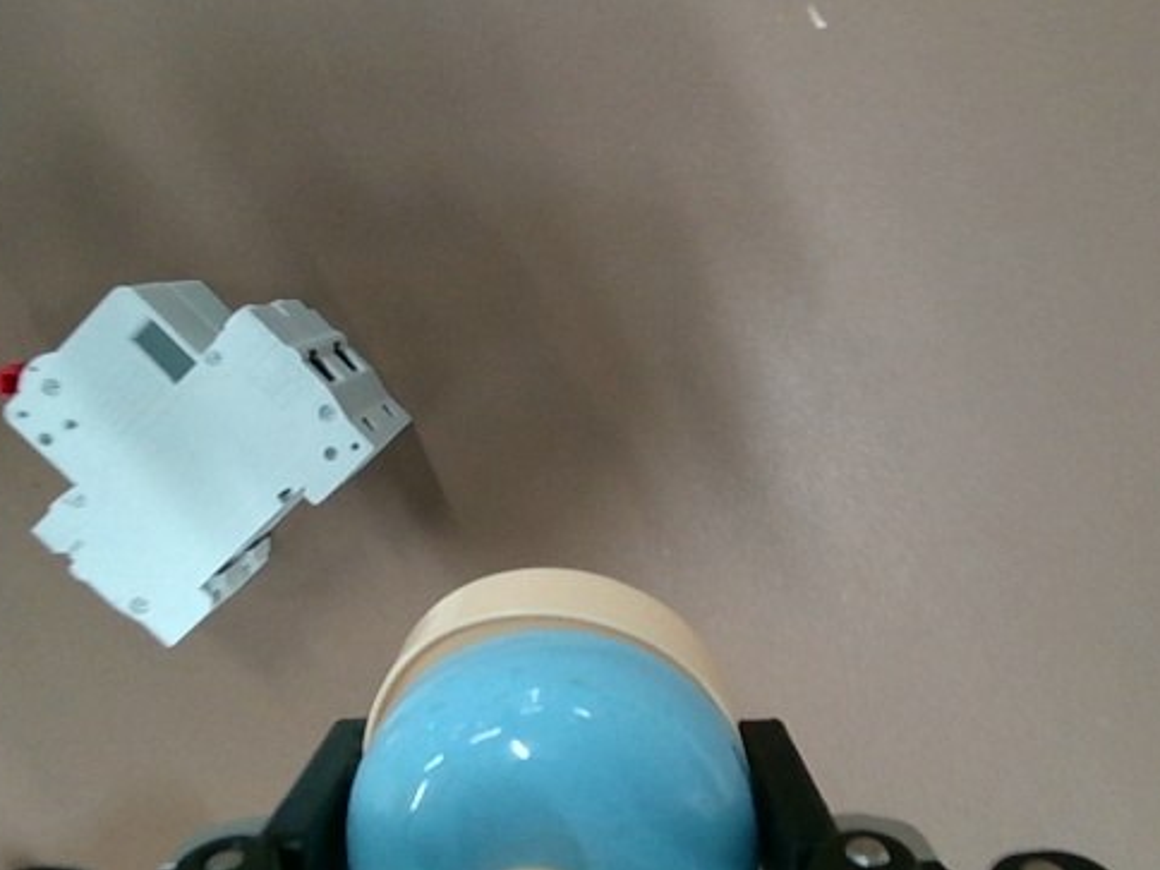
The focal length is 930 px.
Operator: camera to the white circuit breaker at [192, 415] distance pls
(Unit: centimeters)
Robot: 21.0 cm
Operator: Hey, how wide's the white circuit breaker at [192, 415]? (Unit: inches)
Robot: 3.2 in
